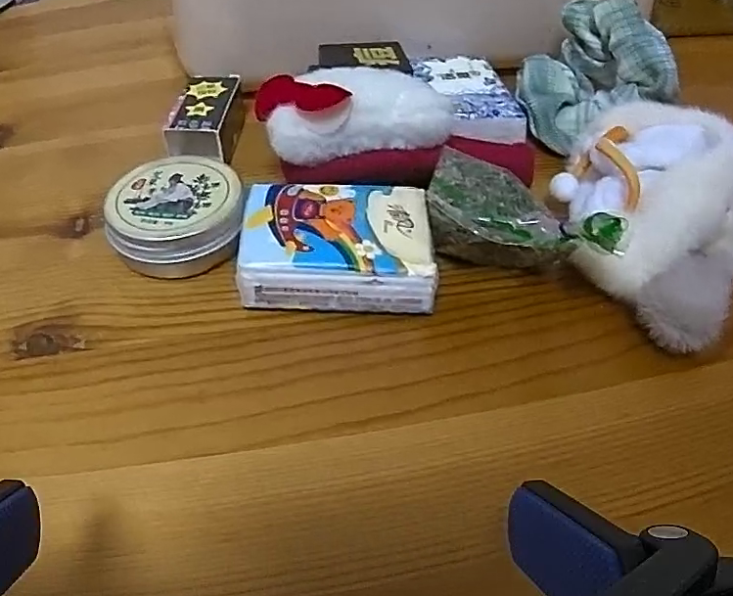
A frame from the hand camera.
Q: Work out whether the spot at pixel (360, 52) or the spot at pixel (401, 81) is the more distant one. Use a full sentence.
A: Of the spot at pixel (360, 52) and the spot at pixel (401, 81), the one sitting further away is the spot at pixel (360, 52).
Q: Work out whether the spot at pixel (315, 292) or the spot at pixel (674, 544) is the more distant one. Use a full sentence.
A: Of the spot at pixel (315, 292) and the spot at pixel (674, 544), the one sitting further away is the spot at pixel (315, 292).
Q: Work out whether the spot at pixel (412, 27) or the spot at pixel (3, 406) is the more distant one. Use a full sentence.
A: Of the spot at pixel (412, 27) and the spot at pixel (3, 406), the one sitting further away is the spot at pixel (412, 27).
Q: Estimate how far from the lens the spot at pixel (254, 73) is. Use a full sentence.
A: The camera is separated from the spot at pixel (254, 73) by 339mm.
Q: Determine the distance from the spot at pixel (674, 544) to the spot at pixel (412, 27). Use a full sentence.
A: The segment joining the spot at pixel (674, 544) and the spot at pixel (412, 27) has a length of 298mm.
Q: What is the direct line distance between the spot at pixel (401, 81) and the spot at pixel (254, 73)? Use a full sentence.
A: The distance separating the spot at pixel (401, 81) and the spot at pixel (254, 73) is roughly 99mm.
